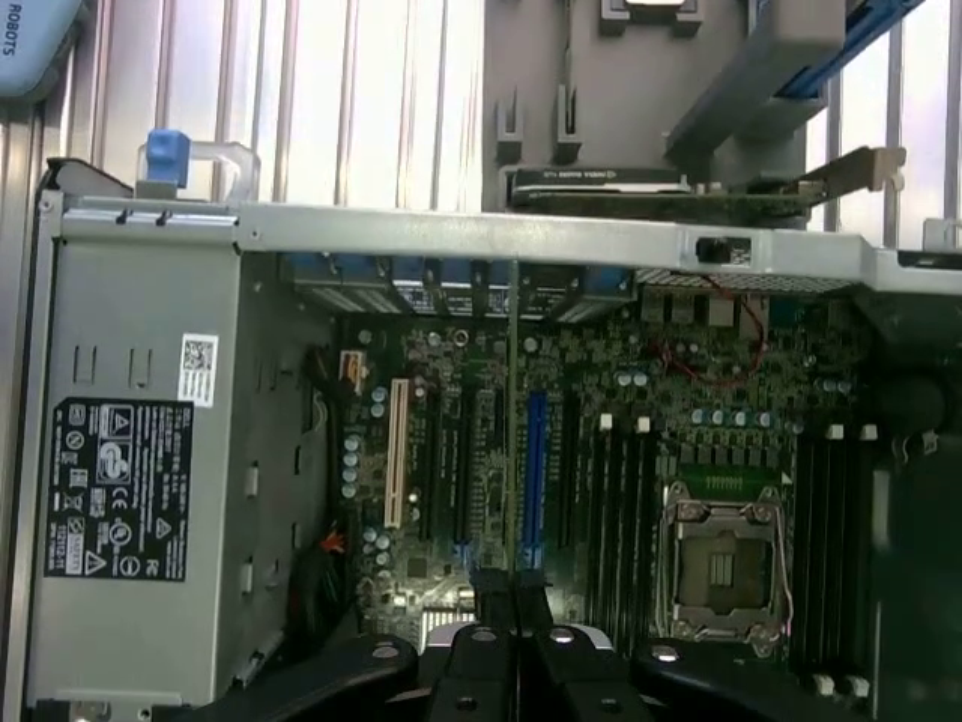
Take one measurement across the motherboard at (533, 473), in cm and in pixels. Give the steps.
Real span ≈ 28.8 cm
Edges: (340, 473), (819, 473)
Apparent span = 819 - 340 = 479 px
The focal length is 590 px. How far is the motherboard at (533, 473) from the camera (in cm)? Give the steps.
Depth = focal length · real span / apparent span = 590 · 28.8 / 479 = 35.5 cm
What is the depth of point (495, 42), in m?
0.38
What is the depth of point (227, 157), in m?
0.24
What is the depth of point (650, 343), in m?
0.36
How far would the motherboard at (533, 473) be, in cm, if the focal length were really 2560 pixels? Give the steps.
Depth = focal length · real span / apparent span = 2560 · 28.8 / 479 = 153.9 cm
